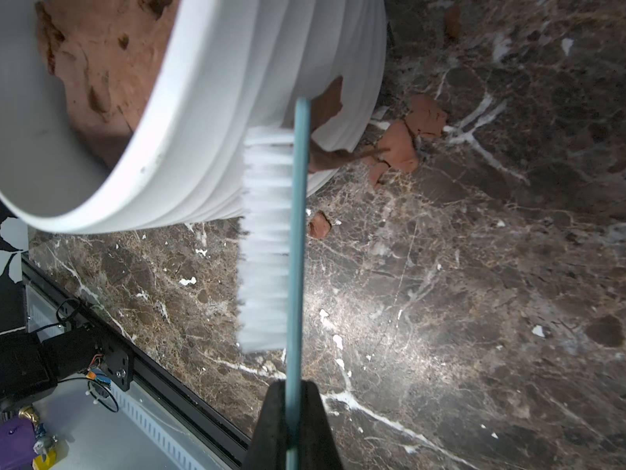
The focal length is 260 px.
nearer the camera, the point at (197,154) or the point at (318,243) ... point at (197,154)
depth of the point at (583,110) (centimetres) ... 16.7
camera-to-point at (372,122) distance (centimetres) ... 21.1
